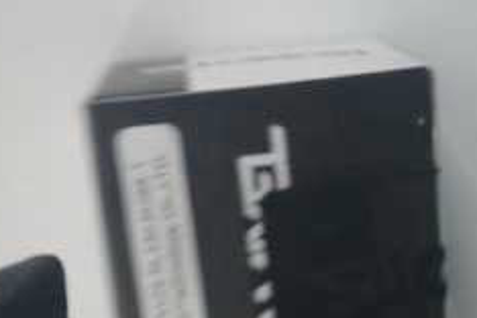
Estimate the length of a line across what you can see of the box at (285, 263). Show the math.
Real size ≈ 4.7 cm
Edges: (114, 279), (441, 250)
Size in the image = √((441 − 114)² + (279 − 250)²) = 328 px
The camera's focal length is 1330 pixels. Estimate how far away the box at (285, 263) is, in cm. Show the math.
Distance from the camera = focal length × real size ÷ size in the image = 1330 × 4.7 ÷ 328 = 19.1 cm
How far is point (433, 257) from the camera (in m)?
0.193
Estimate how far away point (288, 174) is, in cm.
18.7
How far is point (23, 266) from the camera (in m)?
0.145
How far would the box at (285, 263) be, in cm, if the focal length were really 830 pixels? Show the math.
Distance from the camera = focal length × real size ÷ size in the image = 830 × 4.7 ÷ 328 = 11.9 cm
